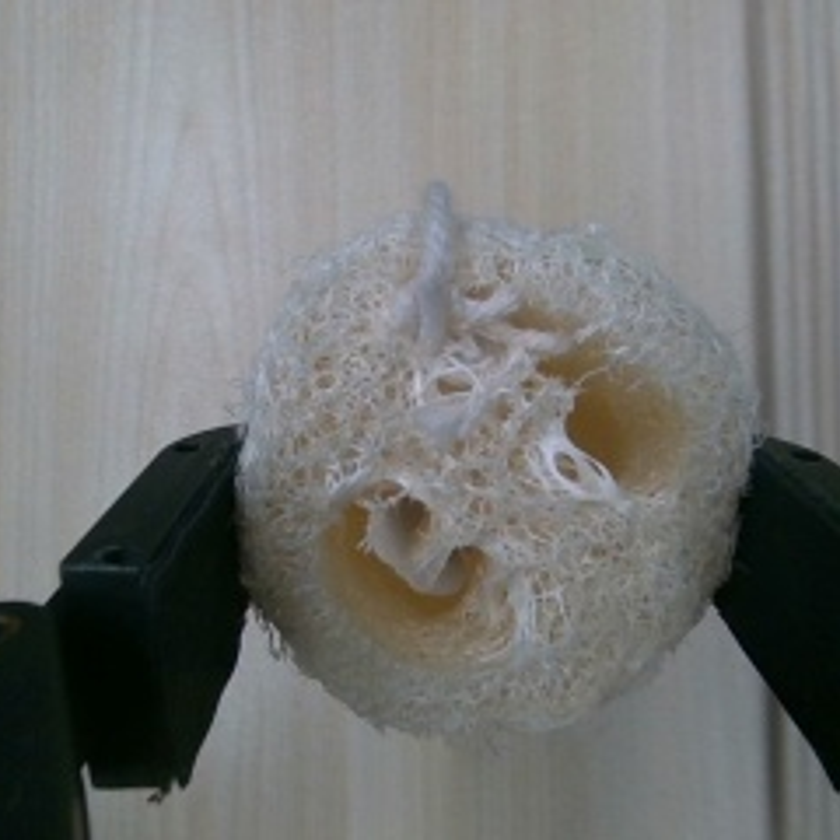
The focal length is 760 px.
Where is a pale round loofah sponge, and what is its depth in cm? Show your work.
Location: (498, 393)
Endpoints: (417, 734), (552, 237)
Size in pixels = sqrt((552 - 417)^2 + (734 - 237)^2) = 515 px
Physical size ≈ 4.9 cm
Distance from the camera = focal length * physical size / size in pixels = 760 * 4.9 / 515 = 7.2 cm
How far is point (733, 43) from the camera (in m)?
0.184
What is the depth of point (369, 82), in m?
0.189
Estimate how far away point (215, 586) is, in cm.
7.8
